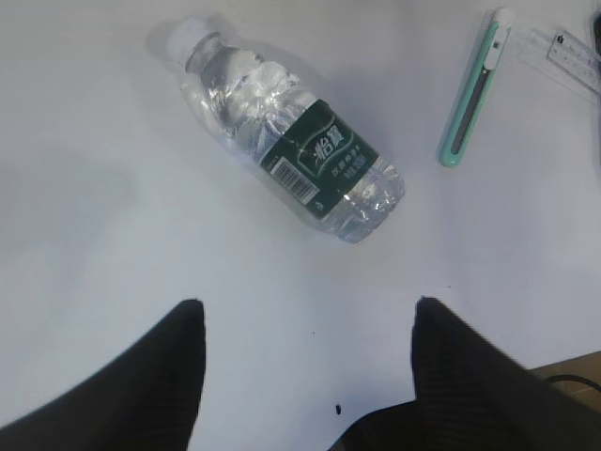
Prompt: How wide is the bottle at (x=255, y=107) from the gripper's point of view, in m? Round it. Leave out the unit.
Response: 0.06

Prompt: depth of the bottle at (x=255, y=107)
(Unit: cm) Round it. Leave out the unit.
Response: 29

